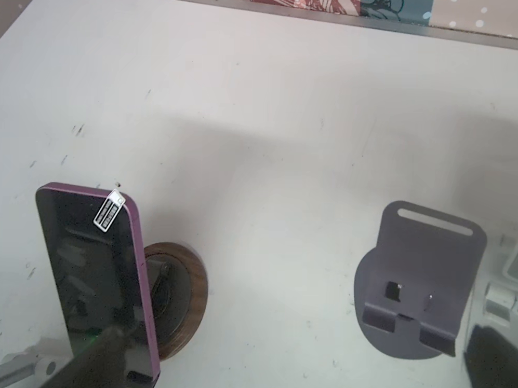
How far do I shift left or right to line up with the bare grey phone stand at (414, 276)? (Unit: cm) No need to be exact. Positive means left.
-7
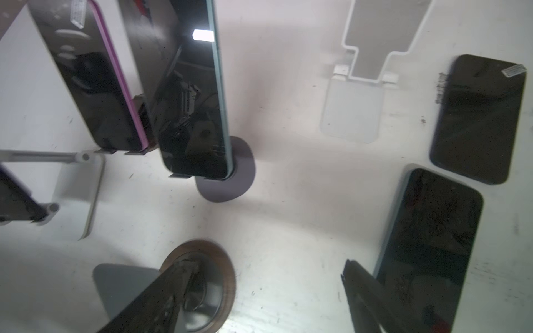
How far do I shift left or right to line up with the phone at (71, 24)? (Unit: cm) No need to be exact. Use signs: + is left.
+18
